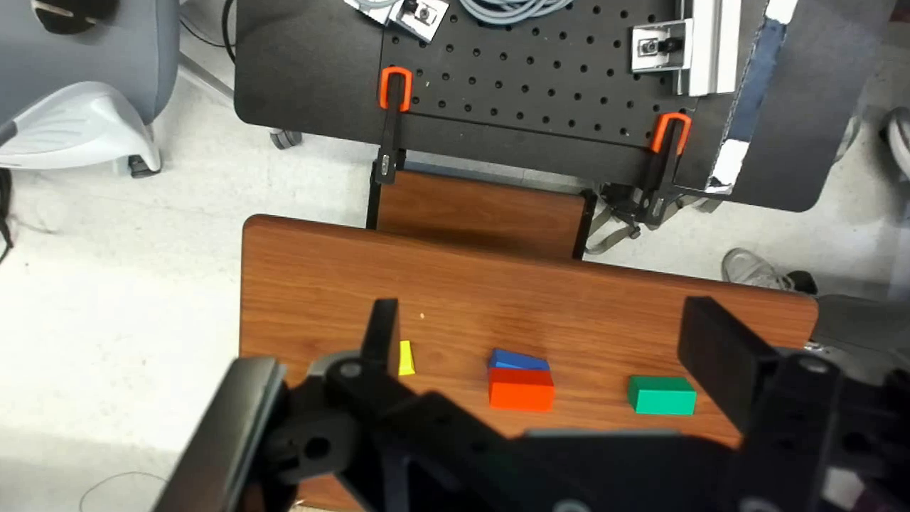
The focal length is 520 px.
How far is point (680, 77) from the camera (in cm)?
45.7
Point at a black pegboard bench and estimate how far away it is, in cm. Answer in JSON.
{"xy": [540, 93], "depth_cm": 49.2}
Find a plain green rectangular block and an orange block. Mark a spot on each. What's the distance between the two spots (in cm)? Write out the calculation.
Plain green rectangular block: at (661, 396), depth ≈ 54.2 cm
Orange block: at (521, 390), depth ≈ 52.1 cm
Gap in the image plane ≈ 14.9 cm
Depth gap = 54.2 - 52.1 = 2.1 cm
Straight-line distance = √(gap in the image plane² + depth gap²) = √(14.9² + 2.1²) = 15.0 cm
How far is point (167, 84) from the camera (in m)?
0.797
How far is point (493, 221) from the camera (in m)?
1.186
